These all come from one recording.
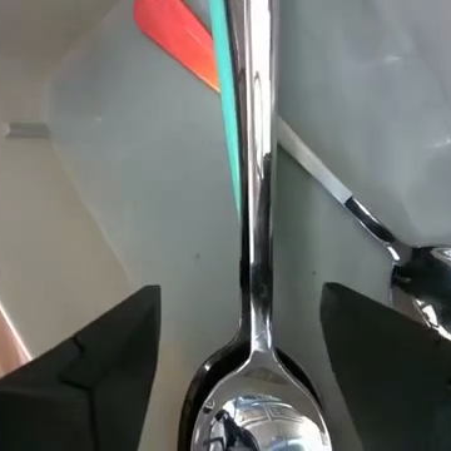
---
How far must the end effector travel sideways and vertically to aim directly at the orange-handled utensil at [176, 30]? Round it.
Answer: 0.02 m left and 0.07 m up in the tool frame.
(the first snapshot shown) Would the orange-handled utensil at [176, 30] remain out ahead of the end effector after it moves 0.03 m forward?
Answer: yes
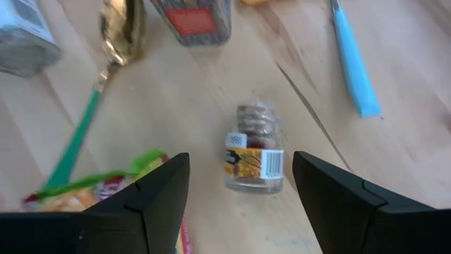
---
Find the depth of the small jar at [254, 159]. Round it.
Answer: Roughly 0.14 m.
